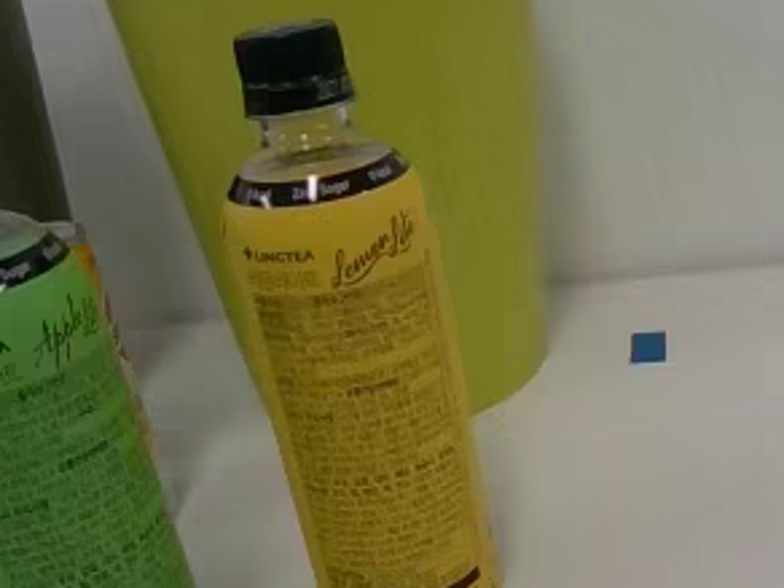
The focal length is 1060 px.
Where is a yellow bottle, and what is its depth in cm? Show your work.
Pixel: (361, 396)
Endpoints: (263, 361), (453, 323)
Size in pixels = √((453 - 263)² + (361 - 323)²) = 194 px
Actual size ≈ 5.9 cm
Depth = focal length · actual size / size in pixels = 1060 · 5.9 / 194 = 32.2 cm
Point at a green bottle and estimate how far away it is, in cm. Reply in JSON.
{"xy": [49, 503], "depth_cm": 28.3}
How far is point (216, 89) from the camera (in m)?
0.43
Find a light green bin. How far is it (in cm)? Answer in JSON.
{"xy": [412, 20], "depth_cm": 42.2}
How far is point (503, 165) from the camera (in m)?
0.49
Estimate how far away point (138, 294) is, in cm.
68.9
